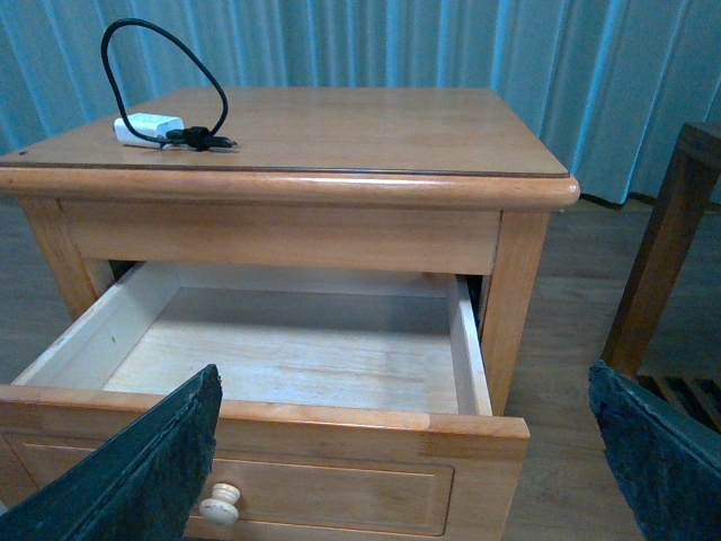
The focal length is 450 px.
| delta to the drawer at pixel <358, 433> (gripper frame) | Left 1.0 cm; down 13.7 cm; forward 10.1 cm |
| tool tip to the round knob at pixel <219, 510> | 23.9 cm |
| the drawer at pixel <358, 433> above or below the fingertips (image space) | Below |
